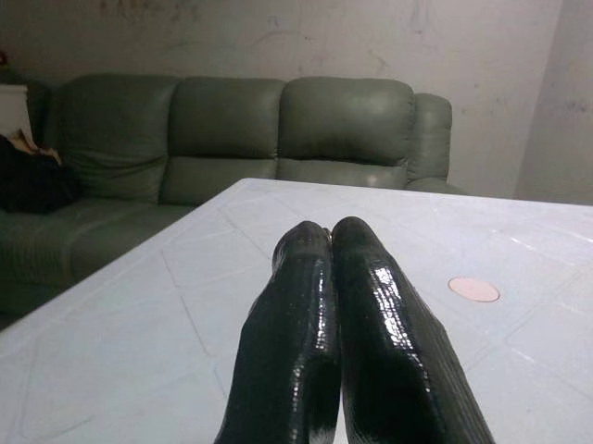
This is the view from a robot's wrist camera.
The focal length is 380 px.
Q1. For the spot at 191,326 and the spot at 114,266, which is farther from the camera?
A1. spot at 114,266

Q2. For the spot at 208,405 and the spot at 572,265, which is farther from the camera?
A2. spot at 572,265

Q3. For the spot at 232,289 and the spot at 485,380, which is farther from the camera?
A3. spot at 232,289

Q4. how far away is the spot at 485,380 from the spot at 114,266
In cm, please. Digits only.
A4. 35.7

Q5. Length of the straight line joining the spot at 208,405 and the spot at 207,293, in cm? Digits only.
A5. 13.7

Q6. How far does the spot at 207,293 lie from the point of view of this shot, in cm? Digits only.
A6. 35.5

